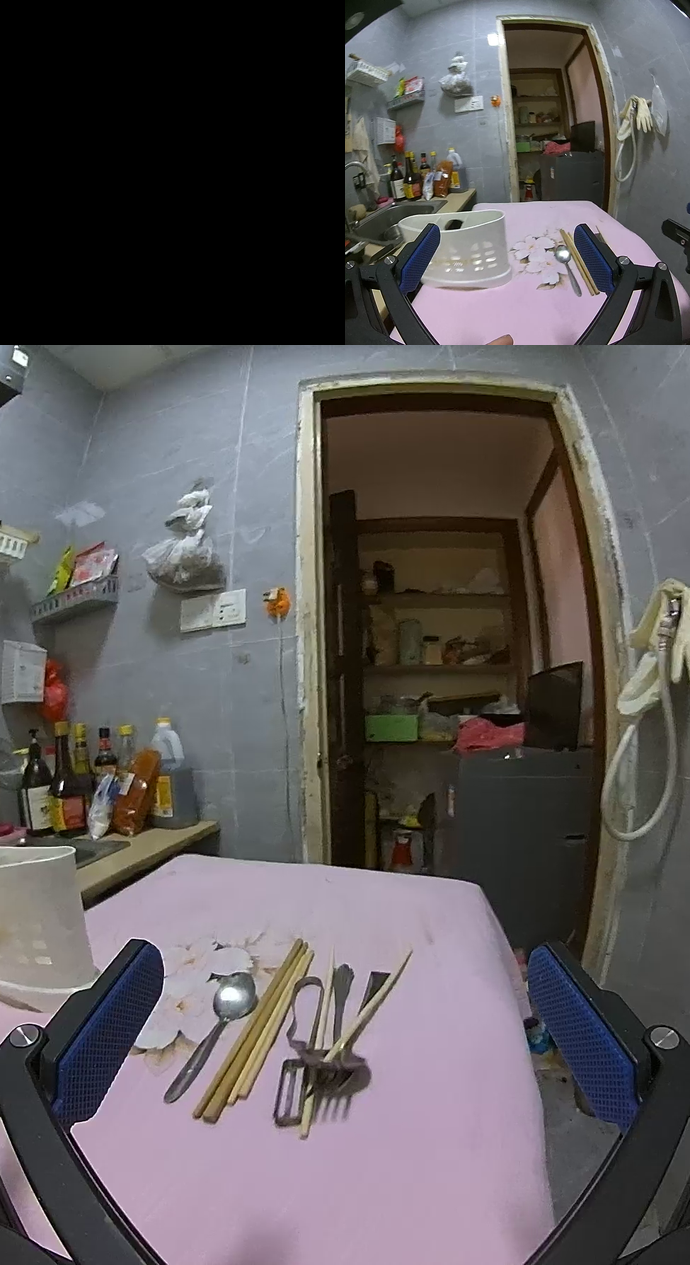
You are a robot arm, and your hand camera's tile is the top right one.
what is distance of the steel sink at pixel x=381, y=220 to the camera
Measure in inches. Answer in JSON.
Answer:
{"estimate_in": 21.9}
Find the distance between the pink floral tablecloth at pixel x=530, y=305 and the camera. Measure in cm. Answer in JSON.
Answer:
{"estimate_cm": 18.6}
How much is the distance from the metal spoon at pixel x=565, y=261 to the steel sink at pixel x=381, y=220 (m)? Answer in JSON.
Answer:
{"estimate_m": 0.800}
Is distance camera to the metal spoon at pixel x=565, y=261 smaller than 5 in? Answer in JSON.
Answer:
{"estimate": false}
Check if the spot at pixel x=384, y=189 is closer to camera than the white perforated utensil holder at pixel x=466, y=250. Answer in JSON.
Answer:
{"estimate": false}
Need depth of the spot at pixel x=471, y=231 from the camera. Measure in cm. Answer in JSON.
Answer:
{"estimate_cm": 21.4}
